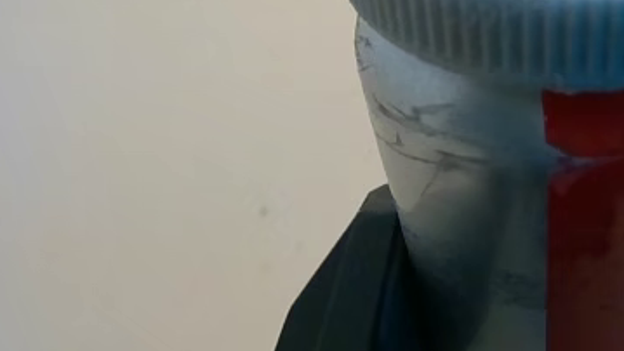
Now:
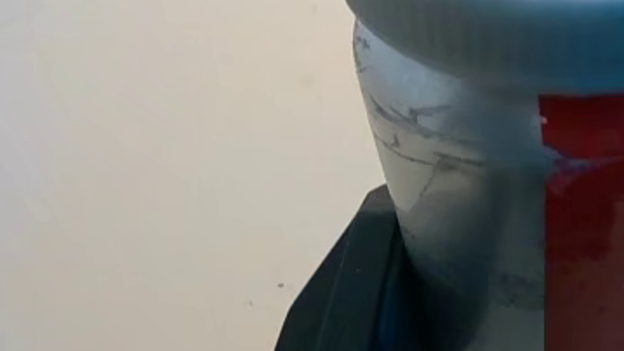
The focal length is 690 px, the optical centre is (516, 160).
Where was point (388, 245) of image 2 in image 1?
on the gripper
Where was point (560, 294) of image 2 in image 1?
on the gripper
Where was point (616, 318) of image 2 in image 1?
on the gripper
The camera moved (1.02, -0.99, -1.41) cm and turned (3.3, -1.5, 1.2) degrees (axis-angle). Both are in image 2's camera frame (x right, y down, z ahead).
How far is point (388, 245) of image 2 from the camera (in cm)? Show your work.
Match in image 1: it moves with the camera, so can't triangulate
Depth by eye: about 9.2 cm
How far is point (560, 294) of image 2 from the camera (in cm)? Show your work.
Match in image 1: it moves with the camera, so can't triangulate
Depth by eye: about 8.0 cm
